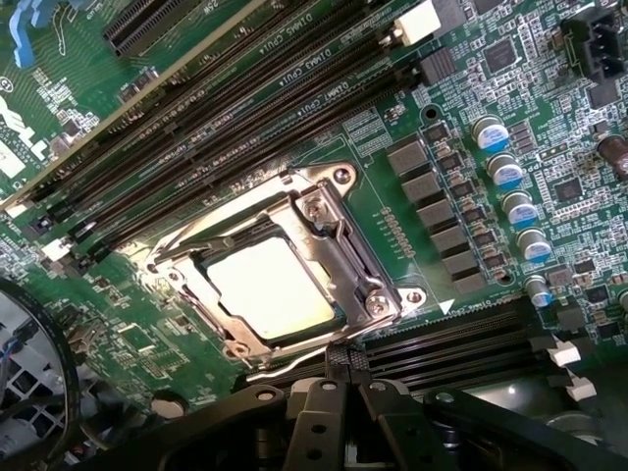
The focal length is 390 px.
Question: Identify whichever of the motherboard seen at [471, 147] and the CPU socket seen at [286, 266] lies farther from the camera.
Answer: The CPU socket

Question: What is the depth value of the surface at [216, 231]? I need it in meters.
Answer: Around 0.145 meters

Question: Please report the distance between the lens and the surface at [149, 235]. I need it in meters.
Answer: Around 0.156 meters

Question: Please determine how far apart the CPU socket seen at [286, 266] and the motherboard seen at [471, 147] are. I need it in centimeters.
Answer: Around 7.3 centimeters

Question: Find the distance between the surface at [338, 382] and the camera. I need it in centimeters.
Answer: Around 11.1 centimeters

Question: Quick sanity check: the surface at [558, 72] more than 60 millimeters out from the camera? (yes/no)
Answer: Yes

